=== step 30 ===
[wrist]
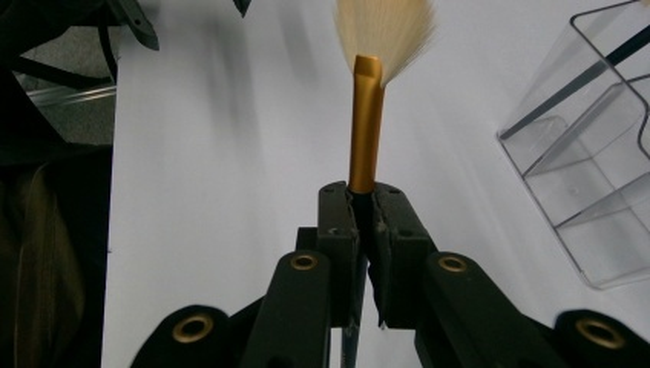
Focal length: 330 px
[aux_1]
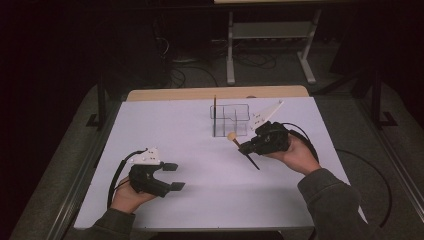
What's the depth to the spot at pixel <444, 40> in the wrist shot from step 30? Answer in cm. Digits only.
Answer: 31.1
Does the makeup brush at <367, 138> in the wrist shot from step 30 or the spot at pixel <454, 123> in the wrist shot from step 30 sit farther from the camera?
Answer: spot at pixel <454, 123> in the wrist shot from step 30
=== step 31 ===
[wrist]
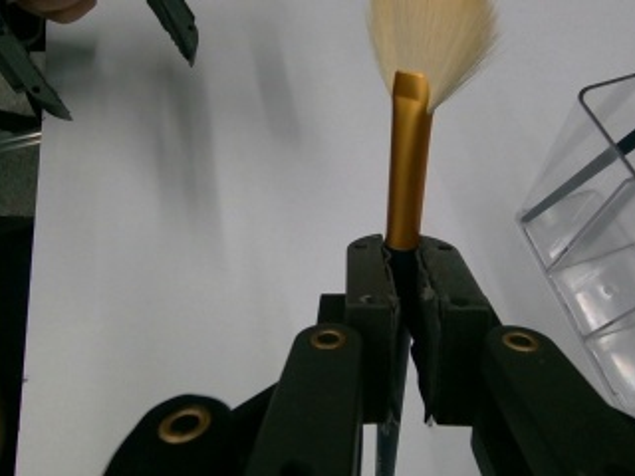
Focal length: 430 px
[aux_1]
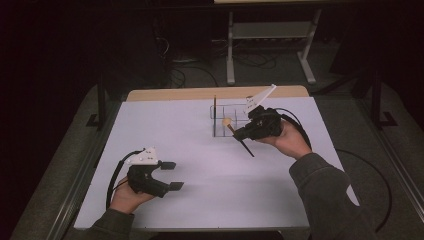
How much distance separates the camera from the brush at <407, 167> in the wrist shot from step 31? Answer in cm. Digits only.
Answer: 8.6
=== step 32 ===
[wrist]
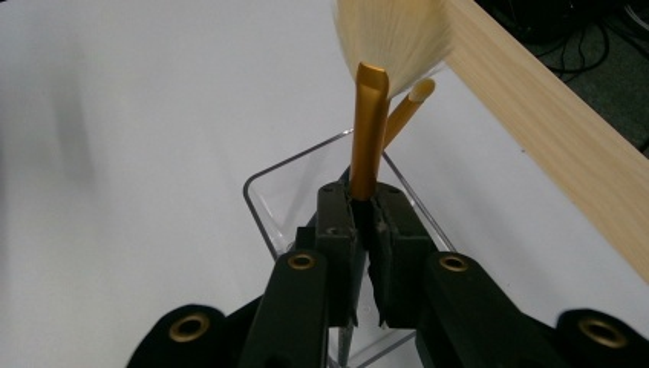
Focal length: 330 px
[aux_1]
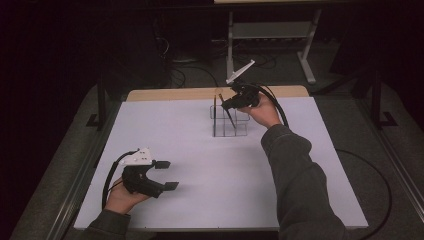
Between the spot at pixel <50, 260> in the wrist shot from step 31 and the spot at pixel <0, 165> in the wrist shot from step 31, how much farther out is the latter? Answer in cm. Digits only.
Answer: 97.7
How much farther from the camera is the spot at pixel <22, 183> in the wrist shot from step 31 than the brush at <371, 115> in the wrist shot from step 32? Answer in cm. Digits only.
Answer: 114.7
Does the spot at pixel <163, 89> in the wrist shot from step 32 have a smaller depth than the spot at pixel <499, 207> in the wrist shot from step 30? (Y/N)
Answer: N.
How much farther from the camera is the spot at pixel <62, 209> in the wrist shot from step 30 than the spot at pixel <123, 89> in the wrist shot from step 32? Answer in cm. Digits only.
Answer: 6.3
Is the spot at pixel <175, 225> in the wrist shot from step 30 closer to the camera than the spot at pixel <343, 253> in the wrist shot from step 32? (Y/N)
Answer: N.
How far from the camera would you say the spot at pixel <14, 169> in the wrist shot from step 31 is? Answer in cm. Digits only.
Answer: 125.8
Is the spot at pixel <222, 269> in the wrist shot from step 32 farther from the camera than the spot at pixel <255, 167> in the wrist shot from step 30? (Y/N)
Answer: N.
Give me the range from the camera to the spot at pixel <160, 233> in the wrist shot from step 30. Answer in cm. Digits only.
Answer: 24.5
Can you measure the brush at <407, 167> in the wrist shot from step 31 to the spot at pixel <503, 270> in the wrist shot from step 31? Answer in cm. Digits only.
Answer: 18.4
